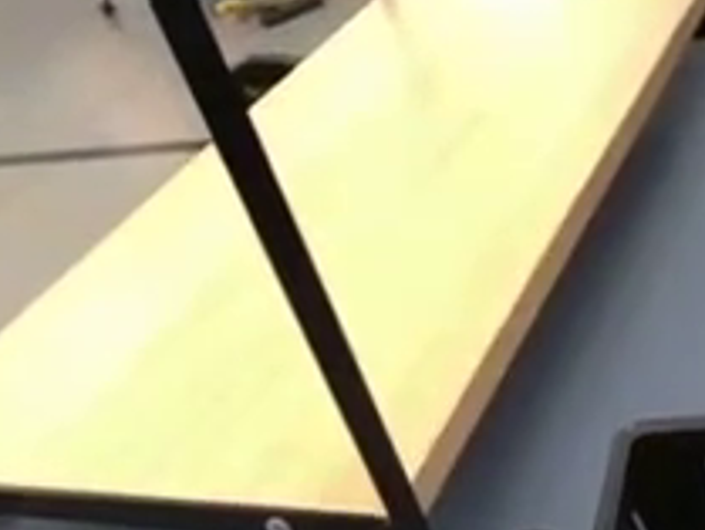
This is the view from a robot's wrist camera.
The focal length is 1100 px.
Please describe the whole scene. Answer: A large, brightly lit pale yellow surface runs diagonally across the view, with a thin black bar crossing in front of it. To the right is a blue-grey area with a dark, rounded-corner object in the lower corner. At the upper left there is a greyish surface with a dark line across it and a few blurry items near the top.
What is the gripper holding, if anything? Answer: Nothing that can be clearly seen
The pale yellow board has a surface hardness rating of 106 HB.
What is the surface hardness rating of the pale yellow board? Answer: The pale yellow board's surface hardness rating is 106 HB.
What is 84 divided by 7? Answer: 12
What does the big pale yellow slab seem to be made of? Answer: Probably wood
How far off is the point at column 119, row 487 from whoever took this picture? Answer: 31.1 centimetres
